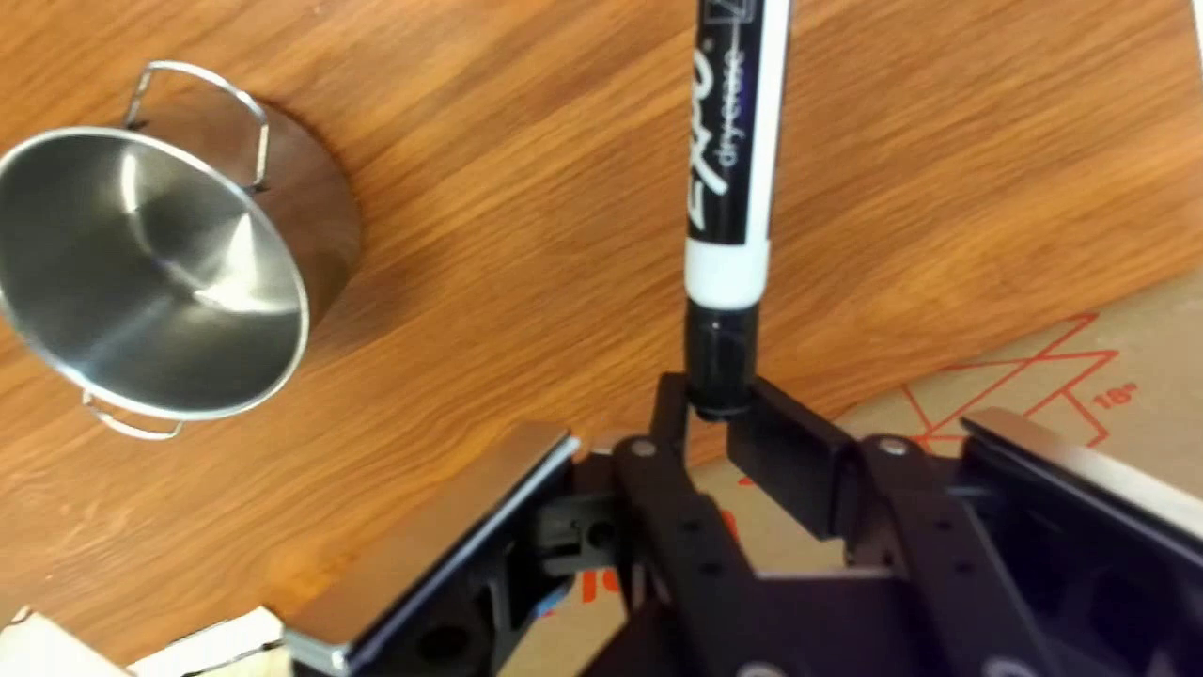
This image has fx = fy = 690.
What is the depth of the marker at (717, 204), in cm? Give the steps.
True span ~ 1.6 cm
Edges: (688, 202), (770, 210)
Apparent span = sqrt((770 - 688)**2 + (210 - 202)**2) = 82 px
Depth = focal length * true span / apparent span = 690 * 1.6 / 82 = 13.5 cm
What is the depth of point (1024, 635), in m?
0.08
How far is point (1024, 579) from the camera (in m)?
0.11
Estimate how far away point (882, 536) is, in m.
0.10
